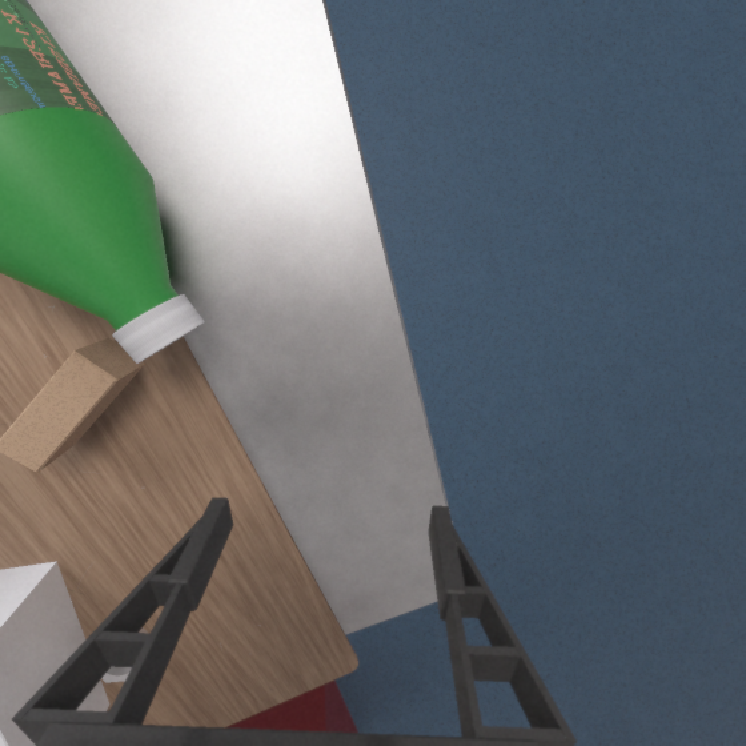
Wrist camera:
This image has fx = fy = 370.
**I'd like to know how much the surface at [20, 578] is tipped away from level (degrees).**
about 90 deg

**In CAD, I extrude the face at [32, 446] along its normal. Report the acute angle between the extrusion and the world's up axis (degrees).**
about 0 deg

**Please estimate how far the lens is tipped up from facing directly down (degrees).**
about 19 deg

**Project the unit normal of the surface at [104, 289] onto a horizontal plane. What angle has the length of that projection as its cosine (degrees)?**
about 62 deg

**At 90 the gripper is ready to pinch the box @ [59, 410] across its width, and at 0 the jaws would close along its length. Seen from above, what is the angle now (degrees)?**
about 48 deg

